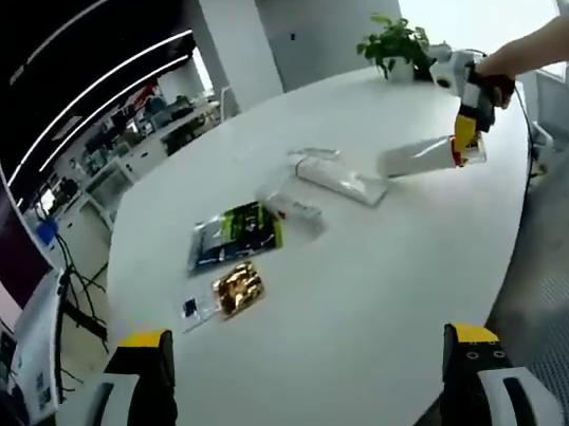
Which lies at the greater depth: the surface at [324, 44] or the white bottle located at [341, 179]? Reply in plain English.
Comparing the white bottle located at [341, 179] and the surface at [324, 44], the more distant object is the surface at [324, 44].
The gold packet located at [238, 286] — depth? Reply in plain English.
The gold packet located at [238, 286] is at a depth of 264 mm.
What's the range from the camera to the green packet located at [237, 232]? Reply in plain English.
The estimated depth of the green packet located at [237, 232] from the camera is 342 mm.
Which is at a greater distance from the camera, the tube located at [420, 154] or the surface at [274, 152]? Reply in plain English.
Of the tube located at [420, 154] and the surface at [274, 152], the camera is farther from the surface at [274, 152].
